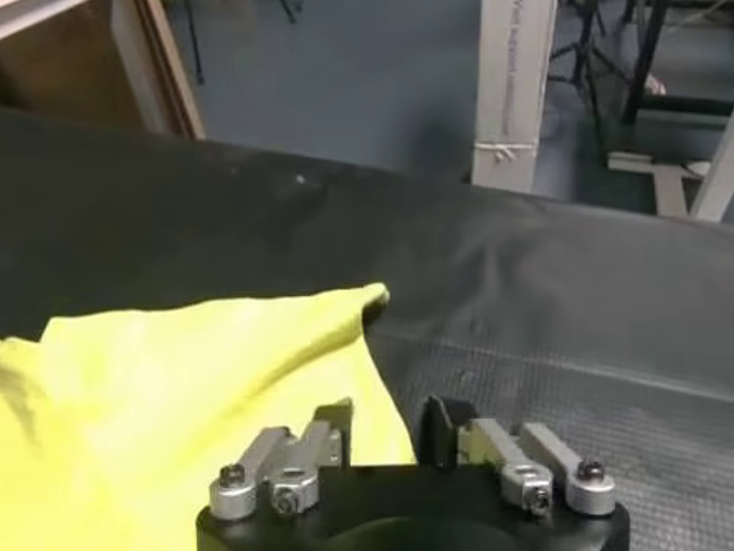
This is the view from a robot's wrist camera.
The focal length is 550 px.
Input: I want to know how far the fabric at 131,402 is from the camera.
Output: ~23.6 cm.
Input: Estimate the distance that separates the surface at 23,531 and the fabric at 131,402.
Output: ~6.0 cm.
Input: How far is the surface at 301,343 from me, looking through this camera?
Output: ~25.2 cm.
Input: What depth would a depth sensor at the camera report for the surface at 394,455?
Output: ~23.5 cm.
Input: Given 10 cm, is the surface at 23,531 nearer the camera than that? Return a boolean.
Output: False
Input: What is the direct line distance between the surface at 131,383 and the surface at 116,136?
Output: ~24.8 cm.
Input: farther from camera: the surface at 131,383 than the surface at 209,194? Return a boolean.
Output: False
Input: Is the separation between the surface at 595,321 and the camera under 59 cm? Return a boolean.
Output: True
